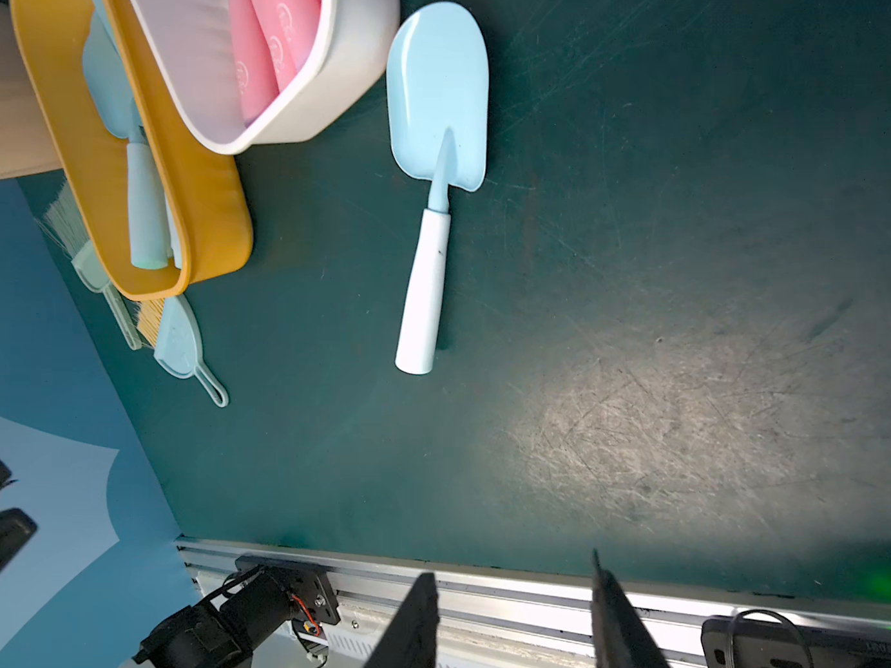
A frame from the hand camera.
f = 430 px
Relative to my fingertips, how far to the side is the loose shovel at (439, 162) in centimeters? 4.1cm left
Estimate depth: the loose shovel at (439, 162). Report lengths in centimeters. about 26.0cm
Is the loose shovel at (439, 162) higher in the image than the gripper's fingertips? yes
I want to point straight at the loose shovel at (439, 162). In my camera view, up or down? up
